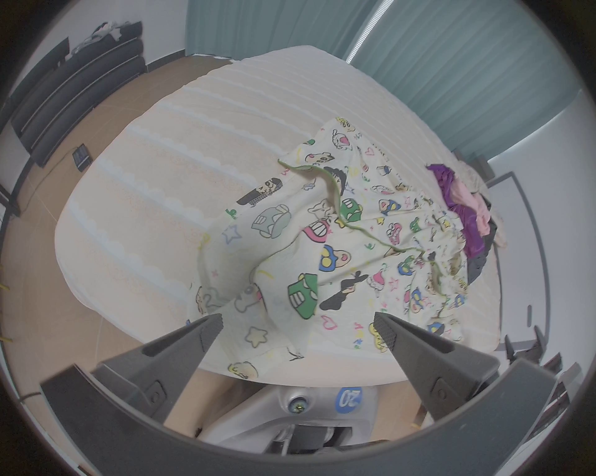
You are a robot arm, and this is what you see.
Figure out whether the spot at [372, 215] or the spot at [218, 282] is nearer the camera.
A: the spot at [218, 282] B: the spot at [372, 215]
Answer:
A
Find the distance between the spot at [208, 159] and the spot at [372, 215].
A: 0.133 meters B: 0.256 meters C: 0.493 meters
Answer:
B
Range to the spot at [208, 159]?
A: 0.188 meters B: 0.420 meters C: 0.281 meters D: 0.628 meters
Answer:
A
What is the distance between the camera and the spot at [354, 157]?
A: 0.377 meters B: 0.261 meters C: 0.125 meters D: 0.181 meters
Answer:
B
